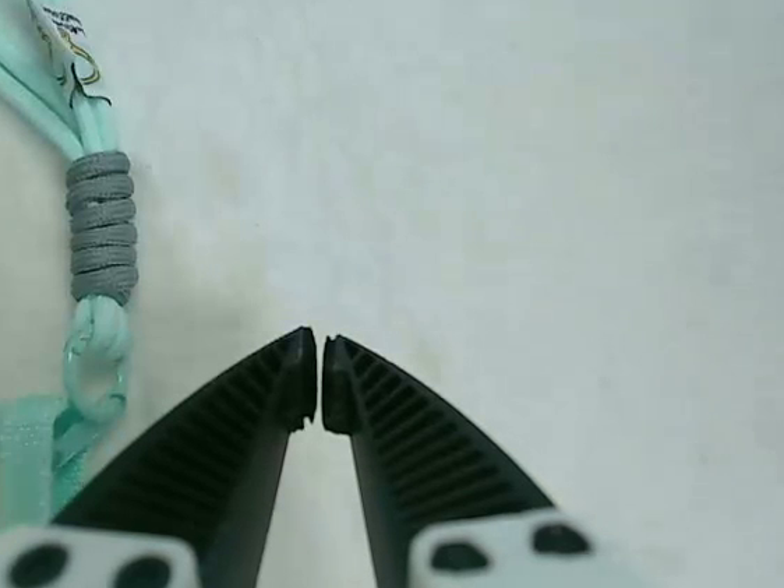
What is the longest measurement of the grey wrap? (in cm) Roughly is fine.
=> around 4 cm
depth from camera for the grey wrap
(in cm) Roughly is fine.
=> around 17 cm
